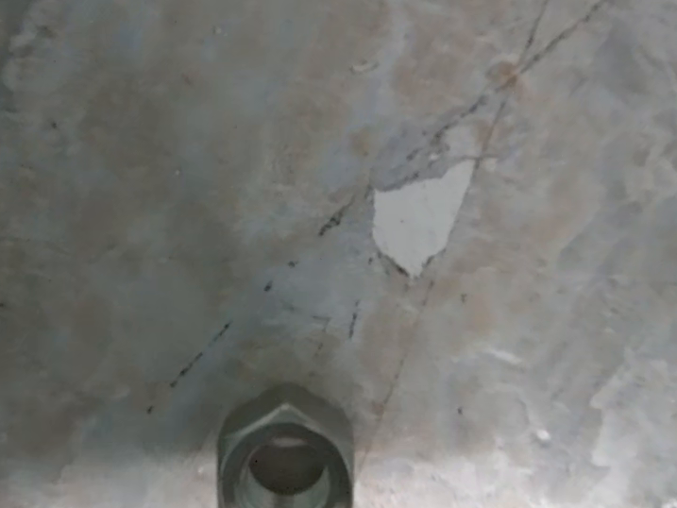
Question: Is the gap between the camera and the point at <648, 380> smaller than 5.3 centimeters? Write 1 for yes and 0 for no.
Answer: 0

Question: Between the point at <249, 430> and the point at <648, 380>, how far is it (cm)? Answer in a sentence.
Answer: Measured in 3D, the distance from the point at <648, 380> to the point at <249, 430> is 7.4 centimeters.

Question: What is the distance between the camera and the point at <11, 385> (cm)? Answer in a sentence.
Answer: Seen from the camera, the point at <11, 385> lies at a depth of 11.5 centimeters.

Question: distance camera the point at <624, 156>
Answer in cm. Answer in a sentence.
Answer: The image puts the point at <624, 156> at a depth of 11.4 centimeters.

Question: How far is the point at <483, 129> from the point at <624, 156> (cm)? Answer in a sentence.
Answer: Measured point to point, the point at <483, 129> and the point at <624, 156> are 2.5 centimeters apart.

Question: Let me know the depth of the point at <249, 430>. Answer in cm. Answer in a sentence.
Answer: The point at <249, 430> lies at roughly 11.0 centimeters from the camera.

